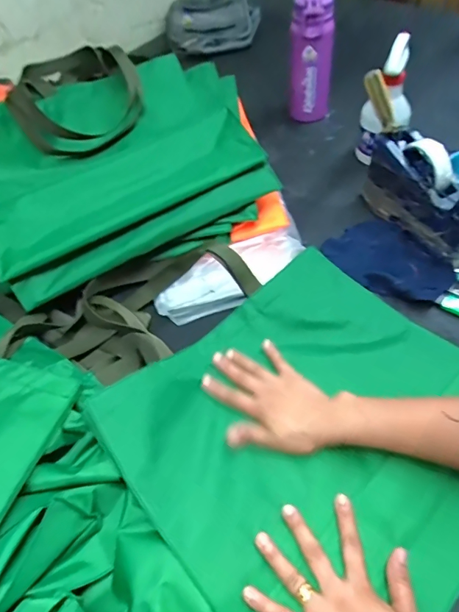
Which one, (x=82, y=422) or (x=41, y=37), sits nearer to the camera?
(x=82, y=422)

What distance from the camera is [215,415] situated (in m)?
0.48

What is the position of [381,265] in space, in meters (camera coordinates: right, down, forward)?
(0.211, -0.056, 0.581)

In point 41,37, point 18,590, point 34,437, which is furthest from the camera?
point 41,37

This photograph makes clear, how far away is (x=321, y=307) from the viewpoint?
54.8cm

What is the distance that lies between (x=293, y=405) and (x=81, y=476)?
0.736 ft

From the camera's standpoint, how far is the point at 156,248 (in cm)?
59.5

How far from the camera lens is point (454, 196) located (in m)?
0.57

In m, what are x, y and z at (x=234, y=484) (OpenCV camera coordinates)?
(0.005, 0.183, 0.434)

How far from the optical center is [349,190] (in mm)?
730

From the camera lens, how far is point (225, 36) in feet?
3.46

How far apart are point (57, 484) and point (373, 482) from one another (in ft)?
1.02

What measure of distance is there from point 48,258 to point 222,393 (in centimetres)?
28.4

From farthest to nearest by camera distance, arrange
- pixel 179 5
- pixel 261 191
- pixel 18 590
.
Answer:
pixel 179 5, pixel 261 191, pixel 18 590

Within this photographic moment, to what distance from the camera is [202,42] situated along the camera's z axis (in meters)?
1.07

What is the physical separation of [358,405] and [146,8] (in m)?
1.18

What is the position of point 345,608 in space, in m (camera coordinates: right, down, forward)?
(0.096, 0.252, 0.353)

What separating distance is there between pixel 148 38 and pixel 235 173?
31.72 inches

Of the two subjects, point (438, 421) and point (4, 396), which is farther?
point (4, 396)

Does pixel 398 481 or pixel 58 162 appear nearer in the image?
pixel 398 481

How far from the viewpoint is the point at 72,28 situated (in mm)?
1010

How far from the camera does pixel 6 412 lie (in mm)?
435

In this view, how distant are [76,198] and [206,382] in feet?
0.95
